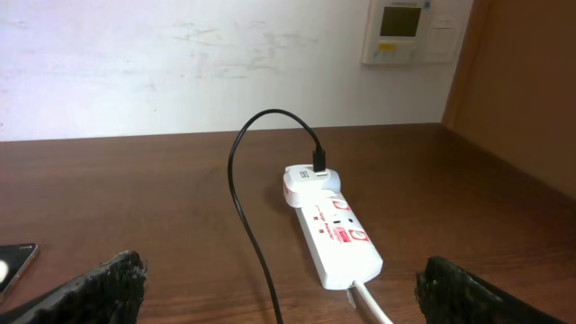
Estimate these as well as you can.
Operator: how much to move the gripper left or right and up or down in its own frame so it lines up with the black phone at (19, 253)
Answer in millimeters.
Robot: 285 millimeters to the left, 147 millimeters down
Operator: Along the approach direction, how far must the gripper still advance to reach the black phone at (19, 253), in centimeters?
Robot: 16.7 centimeters
